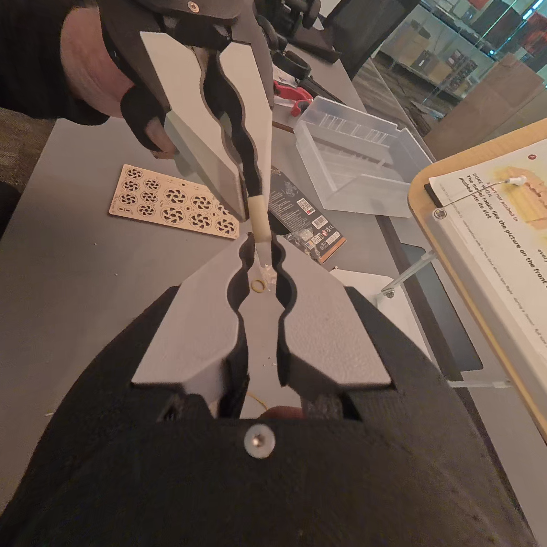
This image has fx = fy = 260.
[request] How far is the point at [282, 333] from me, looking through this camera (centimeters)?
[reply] 7.8 cm.
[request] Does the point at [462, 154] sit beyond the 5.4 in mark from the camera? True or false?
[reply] True.
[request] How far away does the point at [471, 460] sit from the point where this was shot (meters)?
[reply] 0.054 m.
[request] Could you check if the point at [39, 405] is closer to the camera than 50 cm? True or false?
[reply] True.
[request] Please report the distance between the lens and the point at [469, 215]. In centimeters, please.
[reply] 28.5 cm.
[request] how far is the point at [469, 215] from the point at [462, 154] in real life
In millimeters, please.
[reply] 86 mm.
